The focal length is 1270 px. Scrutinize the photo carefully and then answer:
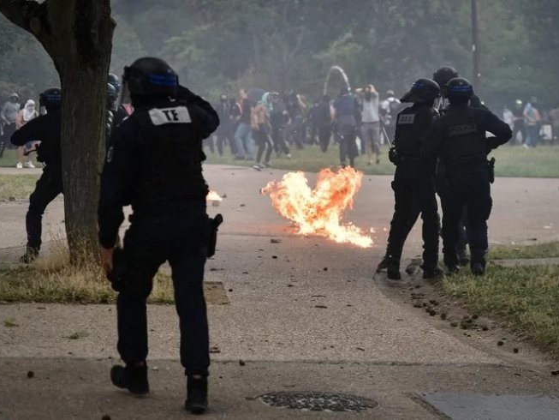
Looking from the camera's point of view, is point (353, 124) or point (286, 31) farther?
point (286, 31)

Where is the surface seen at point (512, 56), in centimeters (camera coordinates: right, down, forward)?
(1123, -741, 6136)

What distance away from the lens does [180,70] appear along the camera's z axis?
7292 centimetres

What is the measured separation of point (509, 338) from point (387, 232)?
6.88 meters

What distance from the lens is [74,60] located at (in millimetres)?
9848

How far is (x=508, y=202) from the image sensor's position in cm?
2052

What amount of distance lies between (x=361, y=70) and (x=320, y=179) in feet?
160

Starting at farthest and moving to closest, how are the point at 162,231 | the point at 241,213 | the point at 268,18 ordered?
the point at 268,18 > the point at 241,213 > the point at 162,231

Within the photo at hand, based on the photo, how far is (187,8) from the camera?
7192 centimetres

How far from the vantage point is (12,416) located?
590 cm

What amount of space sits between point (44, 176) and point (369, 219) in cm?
640

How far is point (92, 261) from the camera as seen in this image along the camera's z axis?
9909mm

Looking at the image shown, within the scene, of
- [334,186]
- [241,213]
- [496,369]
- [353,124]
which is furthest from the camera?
[353,124]

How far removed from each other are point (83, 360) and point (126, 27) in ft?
217

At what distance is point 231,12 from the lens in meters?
67.8

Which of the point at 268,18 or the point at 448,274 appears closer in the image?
the point at 448,274

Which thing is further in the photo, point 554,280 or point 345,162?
point 345,162

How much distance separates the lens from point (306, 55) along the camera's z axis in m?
68.2

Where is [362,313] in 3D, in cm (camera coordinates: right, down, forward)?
(62, 76, 943)

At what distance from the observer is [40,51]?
60523mm

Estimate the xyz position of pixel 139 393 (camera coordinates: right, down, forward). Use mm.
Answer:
(-709, 927, 6439)

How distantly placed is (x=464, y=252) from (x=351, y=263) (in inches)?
45.5

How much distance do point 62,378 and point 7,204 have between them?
12.4 meters
